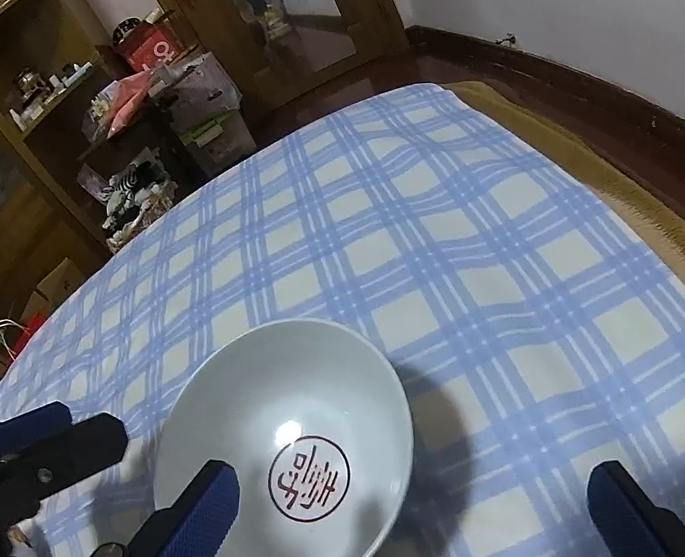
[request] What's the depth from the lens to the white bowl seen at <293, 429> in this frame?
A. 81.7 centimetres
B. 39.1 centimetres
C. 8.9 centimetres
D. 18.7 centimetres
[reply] D
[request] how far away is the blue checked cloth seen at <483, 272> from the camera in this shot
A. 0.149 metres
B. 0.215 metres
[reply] B
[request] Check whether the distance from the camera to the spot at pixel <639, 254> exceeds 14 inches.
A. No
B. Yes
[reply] A
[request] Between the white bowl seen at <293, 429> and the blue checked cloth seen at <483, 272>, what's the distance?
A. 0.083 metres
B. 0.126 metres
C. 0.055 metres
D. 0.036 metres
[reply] B
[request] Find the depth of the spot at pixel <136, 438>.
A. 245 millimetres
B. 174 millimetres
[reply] A
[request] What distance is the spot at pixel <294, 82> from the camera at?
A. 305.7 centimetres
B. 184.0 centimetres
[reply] B
